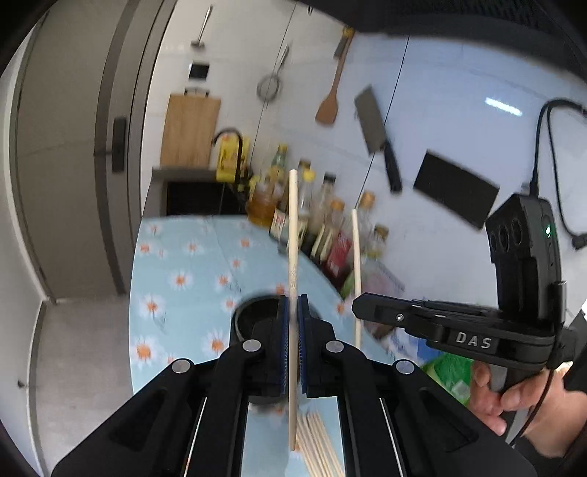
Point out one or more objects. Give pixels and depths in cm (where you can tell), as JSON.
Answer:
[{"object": "black utensil cup", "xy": [253, 315], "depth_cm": 26.5}, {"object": "wooden chopstick", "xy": [292, 235]}, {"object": "daisy tablecloth", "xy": [183, 264], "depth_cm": 50.3}]

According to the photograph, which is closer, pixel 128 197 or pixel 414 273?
pixel 414 273

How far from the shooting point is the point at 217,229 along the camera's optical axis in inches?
26.62

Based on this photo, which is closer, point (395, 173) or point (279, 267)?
point (395, 173)

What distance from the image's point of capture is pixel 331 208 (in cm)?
56.9

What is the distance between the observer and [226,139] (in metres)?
1.00

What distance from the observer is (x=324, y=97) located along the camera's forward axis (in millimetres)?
630

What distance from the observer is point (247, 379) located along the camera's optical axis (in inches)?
2.58

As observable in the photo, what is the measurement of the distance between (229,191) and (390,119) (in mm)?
788

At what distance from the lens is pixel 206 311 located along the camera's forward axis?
41.1 centimetres

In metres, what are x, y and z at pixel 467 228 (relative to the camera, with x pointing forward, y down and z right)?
(0.329, -0.031, 0.317)

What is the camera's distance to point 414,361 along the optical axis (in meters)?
0.34

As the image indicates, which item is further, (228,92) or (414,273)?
(228,92)

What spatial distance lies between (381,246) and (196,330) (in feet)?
1.35

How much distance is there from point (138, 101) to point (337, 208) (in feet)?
3.36

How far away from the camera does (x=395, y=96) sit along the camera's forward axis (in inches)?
16.38

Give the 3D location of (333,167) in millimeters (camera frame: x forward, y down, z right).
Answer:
(631, -227, 113)

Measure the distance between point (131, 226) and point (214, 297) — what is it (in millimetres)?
978
